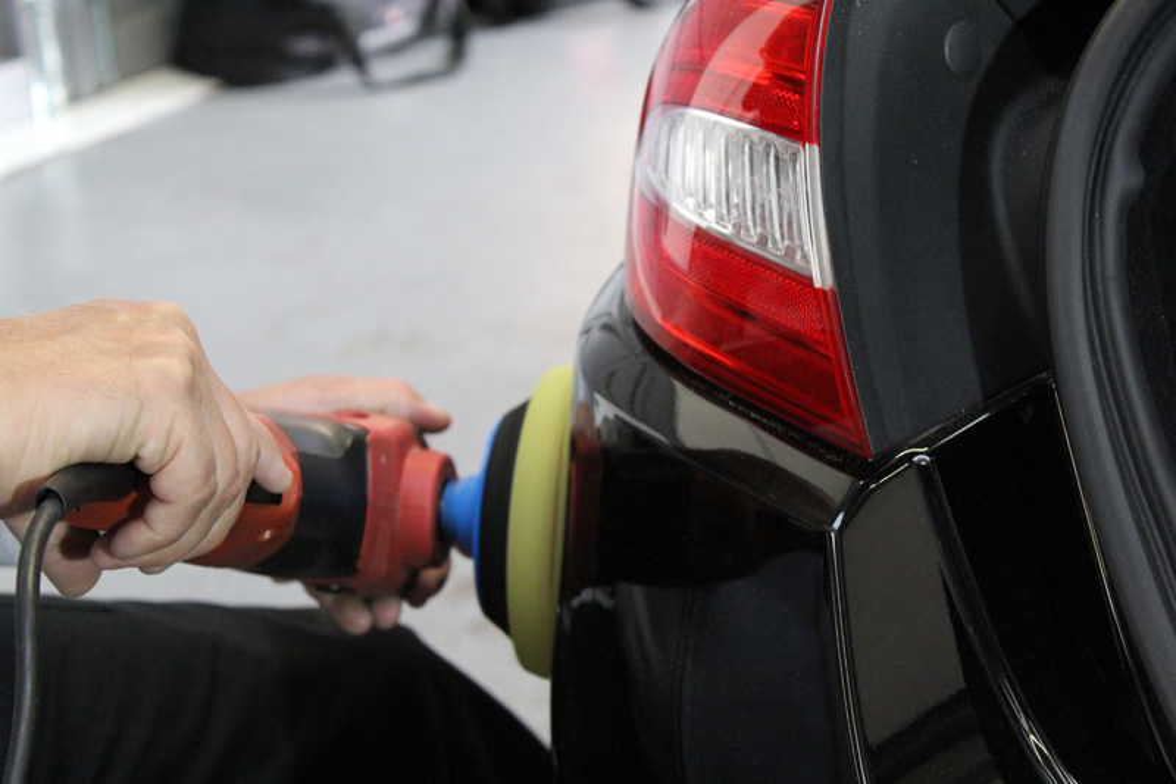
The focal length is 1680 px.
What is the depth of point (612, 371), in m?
0.848
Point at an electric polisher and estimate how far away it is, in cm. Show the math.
Location: (400, 511)
Edge pixels: (43, 493), (563, 519)
Size in the image = sqrt((563 - 43)**2 + (519 - 493)**2) = 521 px
Actual size ~ 29.6 cm
Distance = focal length * actual size / size in the image = 1680 * 29.6 / 521 = 95.4 cm
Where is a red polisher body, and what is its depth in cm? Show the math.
Location: (331, 506)
Edge pixels: (72, 524), (454, 477)
Size in the image = sqrt((454 - 72)**2 + (524 - 477)**2) = 385 px
Actual size ~ 21.9 cm
Distance = focal length * actual size / size in the image = 1680 * 21.9 / 385 = 95.6 cm
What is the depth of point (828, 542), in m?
0.730
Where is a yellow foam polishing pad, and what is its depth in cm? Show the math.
Location: (538, 521)
Edge pixels: (529, 671), (553, 368)
Size in the image = sqrt((553 - 529)**2 + (671 - 368)**2) = 304 px
Actual size ~ 17.0 cm
Distance = focal length * actual size / size in the image = 1680 * 17.0 / 304 = 93.9 cm
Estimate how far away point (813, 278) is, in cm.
75.7
